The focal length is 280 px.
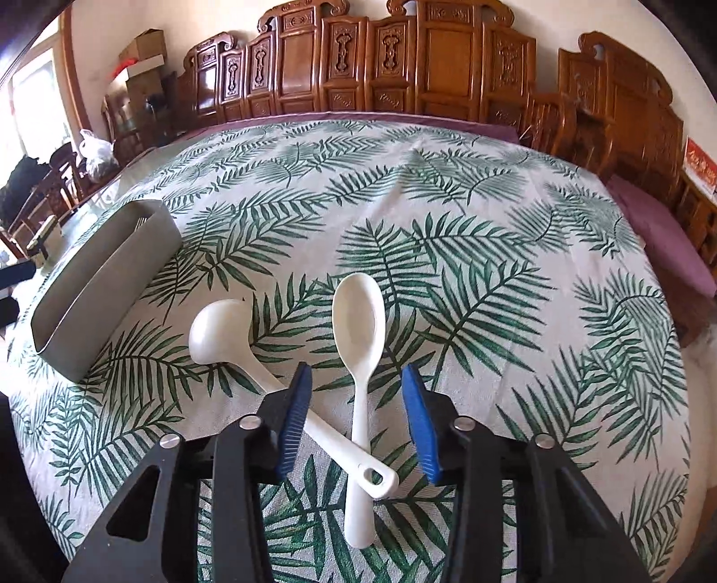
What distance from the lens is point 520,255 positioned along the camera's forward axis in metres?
0.207

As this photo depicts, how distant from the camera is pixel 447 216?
0.244 metres

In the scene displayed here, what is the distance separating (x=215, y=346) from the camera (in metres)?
0.147

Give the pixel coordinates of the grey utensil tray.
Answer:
(103, 278)

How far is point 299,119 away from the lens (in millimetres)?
950

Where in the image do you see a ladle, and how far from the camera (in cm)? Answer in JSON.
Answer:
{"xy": [215, 334], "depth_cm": 14.8}

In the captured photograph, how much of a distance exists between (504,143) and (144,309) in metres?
0.591

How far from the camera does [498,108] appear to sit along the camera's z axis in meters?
0.765

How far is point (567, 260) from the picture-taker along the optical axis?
7.92 inches

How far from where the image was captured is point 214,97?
1.167 meters

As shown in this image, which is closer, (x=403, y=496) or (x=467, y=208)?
(x=403, y=496)

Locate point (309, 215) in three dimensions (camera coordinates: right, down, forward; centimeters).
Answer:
(-4.7, -8.6, 25.9)

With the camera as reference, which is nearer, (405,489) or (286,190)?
(405,489)

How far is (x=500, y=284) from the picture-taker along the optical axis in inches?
7.37

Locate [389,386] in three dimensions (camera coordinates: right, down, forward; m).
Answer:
(0.018, 0.046, 0.148)

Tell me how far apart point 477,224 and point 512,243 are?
3.8cm

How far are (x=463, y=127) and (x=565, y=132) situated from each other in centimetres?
49.6

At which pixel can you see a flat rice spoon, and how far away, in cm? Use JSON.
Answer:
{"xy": [359, 314], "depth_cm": 16.4}

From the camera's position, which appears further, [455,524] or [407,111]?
[407,111]

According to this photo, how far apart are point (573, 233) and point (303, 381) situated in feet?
1.001
